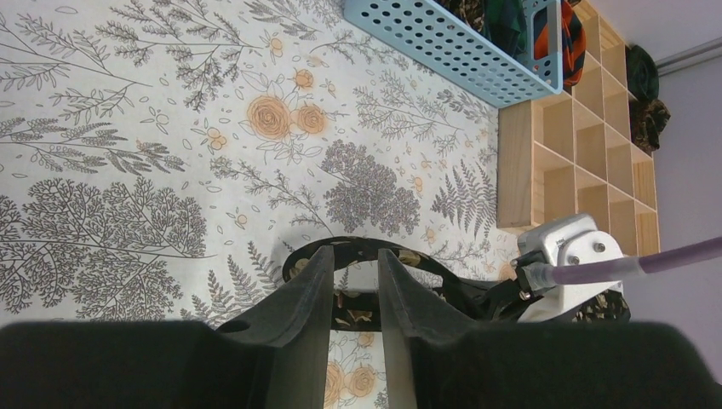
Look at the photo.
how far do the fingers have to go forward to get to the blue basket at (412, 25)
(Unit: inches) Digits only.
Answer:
11.9
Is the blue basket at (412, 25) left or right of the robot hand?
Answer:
right
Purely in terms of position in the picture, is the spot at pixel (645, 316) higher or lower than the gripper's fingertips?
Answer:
lower
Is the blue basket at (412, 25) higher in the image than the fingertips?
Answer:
yes
